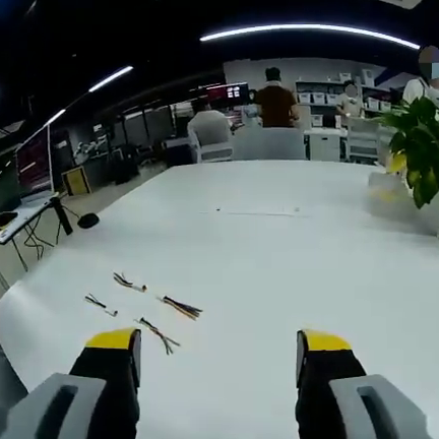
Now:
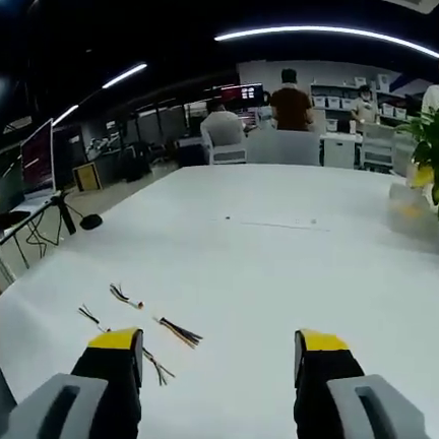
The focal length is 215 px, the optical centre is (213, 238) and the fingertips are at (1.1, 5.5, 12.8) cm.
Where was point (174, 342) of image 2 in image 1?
[177, 317]
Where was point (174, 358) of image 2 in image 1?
[177, 330]
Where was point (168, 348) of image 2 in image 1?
[171, 322]
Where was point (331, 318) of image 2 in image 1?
[319, 302]
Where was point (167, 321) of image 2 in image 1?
[170, 299]
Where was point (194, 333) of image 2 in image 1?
[195, 308]
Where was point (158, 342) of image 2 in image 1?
[161, 318]
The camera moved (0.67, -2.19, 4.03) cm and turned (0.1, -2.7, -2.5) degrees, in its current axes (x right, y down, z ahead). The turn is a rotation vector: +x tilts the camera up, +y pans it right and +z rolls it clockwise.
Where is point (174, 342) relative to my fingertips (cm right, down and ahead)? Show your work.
Match in image 1: (177, 317)
Lens distortion: too large to triangulate
Estimated depth: about 25.3 cm
Right of the camera: about -5.2 cm
Down from the camera: about 13.6 cm
From the fingertips = (right, down, depth) - fingertips = (-5.2, 13.6, 25.3) - (1.1, 5.5, 12.8) = (-6.3, 8.1, 12.5) cm
If I closed now, would that point be between the fingertips? no
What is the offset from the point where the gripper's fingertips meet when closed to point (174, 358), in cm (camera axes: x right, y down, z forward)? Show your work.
Match in image 1: (177, 330)
Lens distortion: too large to triangulate
Estimated depth: about 23.3 cm
Right of the camera: about -4.9 cm
Down from the camera: about 14.7 cm
From the fingertips = (right, down, depth) - fingertips = (-4.9, 14.7, 23.3) - (1.1, 5.5, 12.8) = (-6.0, 9.2, 10.5) cm
If I closed now, would that point be between the fingertips? no
